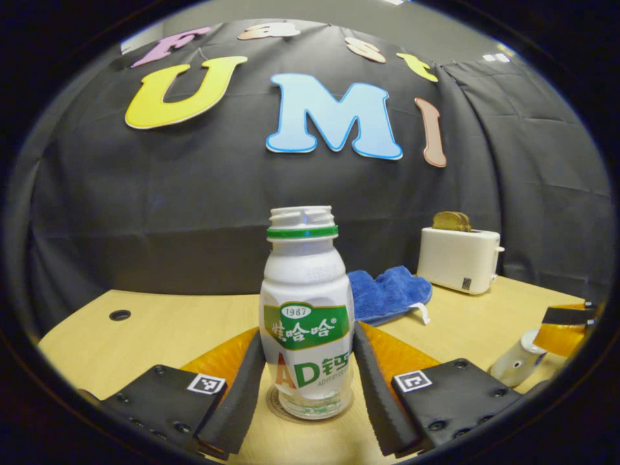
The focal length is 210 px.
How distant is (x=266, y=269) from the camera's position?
112 millimetres

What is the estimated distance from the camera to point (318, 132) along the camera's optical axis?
466 mm

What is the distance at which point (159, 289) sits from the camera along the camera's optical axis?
39.1 centimetres

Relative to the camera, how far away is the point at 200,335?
280 mm

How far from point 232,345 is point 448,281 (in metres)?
0.541

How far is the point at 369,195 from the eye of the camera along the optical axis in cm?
52.2

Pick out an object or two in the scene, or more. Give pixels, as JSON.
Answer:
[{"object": "water bottle", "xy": [305, 310]}]

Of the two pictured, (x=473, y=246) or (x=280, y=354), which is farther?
(x=473, y=246)

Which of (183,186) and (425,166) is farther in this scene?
(425,166)

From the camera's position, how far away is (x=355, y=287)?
40.0 cm

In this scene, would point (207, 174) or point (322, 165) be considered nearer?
point (207, 174)

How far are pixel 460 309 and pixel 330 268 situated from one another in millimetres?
417

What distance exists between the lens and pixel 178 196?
1.274ft

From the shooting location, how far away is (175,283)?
40.3 cm

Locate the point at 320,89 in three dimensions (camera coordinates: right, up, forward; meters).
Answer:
(0.033, 0.466, 0.457)

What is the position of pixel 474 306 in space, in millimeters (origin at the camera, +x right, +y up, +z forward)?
(372, -186, 326)

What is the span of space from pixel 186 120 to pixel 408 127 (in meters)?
0.668

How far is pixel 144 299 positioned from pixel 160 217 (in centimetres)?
24.2
